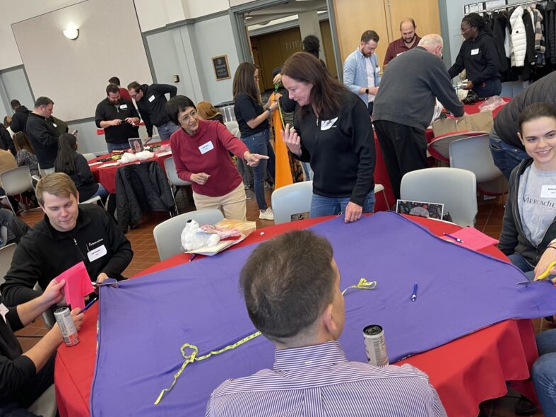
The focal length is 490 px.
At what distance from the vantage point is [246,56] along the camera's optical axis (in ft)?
27.6

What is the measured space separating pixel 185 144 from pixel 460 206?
2.02 m

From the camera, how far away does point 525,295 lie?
165 cm

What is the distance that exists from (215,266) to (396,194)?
2303 mm

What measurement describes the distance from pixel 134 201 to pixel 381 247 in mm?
4172

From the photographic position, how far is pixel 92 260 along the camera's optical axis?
264 centimetres

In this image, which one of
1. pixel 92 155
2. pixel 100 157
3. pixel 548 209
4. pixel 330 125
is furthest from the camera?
pixel 92 155

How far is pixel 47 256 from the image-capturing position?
252 centimetres

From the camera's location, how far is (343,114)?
2.69 meters

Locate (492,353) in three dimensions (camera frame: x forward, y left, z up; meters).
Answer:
(1.45, -0.62, -0.42)

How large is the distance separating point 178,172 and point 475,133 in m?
2.31

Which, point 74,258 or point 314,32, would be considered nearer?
point 74,258

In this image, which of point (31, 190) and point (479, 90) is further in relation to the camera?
point (31, 190)

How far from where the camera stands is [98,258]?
2.67 meters

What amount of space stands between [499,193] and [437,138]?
83 centimetres

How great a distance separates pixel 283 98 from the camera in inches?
192

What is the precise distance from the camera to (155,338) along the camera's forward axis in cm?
180

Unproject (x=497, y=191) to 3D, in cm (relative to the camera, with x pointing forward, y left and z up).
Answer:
(436, -190, 14)

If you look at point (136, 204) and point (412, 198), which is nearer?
point (412, 198)

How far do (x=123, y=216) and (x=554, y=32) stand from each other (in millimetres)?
5572

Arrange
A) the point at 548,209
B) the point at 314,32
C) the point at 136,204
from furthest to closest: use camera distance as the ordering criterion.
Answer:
the point at 314,32 > the point at 136,204 > the point at 548,209

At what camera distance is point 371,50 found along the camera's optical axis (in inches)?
225

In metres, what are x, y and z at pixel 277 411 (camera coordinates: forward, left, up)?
(0.97, 0.00, -0.41)
